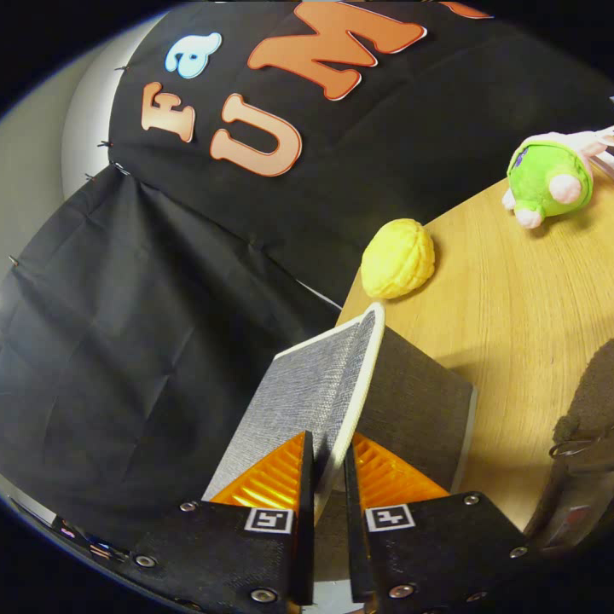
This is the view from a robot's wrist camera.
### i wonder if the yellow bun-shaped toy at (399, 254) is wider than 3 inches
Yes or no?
yes

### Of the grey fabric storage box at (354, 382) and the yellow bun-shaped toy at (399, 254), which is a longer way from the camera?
yellow bun-shaped toy

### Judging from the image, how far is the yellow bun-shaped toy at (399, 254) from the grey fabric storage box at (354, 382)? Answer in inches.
13.7

